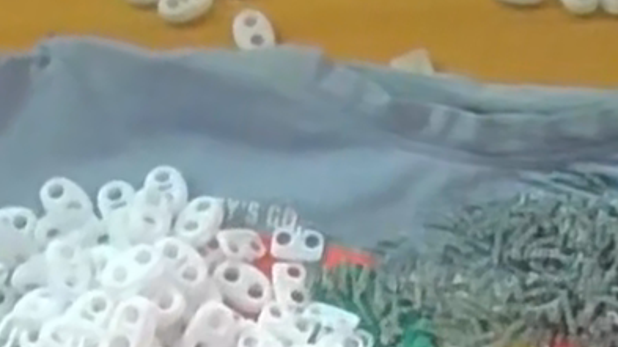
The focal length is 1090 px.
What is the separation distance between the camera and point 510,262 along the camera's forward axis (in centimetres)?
38.1

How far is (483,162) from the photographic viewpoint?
400 mm

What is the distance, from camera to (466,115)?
401mm

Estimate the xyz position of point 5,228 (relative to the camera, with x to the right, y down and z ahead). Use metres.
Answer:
(-0.109, 0.020, 0.386)

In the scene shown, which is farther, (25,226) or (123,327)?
(25,226)

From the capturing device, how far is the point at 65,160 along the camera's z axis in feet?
1.314

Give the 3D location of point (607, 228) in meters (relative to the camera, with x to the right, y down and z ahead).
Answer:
(0.102, 0.019, 0.380)

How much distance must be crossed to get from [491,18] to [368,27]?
0.162 ft

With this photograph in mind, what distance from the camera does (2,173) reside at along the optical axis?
0.396 m

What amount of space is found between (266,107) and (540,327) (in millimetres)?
126

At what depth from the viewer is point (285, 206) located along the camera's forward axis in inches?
15.57

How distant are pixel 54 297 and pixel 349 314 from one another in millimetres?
100

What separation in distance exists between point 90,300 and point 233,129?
0.288 feet

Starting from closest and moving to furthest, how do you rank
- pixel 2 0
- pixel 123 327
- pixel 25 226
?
1. pixel 123 327
2. pixel 25 226
3. pixel 2 0

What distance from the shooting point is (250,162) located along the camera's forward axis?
1.319 feet

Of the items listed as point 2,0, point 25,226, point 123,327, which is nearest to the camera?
point 123,327

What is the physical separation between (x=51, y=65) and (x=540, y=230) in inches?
7.43

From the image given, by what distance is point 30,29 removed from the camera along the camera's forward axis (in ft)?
1.413

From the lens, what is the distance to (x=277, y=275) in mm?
380

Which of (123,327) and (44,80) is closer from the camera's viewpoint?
(123,327)

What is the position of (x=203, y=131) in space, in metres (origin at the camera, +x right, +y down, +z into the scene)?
(-0.039, -0.016, 0.405)

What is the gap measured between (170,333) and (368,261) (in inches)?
2.96
